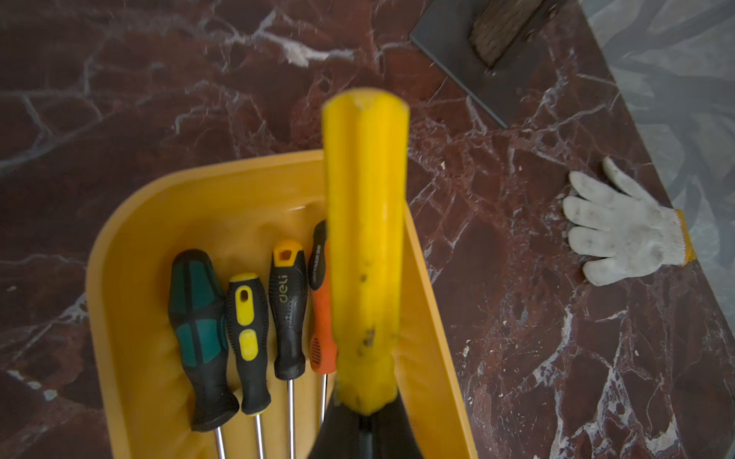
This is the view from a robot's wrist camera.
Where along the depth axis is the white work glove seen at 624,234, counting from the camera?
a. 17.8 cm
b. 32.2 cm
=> b
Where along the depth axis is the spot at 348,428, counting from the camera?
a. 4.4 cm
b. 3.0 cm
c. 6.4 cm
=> c
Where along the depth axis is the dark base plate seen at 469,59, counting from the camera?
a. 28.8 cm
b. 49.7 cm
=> a
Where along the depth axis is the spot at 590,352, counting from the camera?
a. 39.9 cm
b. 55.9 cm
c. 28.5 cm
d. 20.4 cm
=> c
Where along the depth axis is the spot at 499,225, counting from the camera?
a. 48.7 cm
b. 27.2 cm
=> b
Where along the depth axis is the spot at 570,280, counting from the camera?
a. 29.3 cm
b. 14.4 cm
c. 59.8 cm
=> a
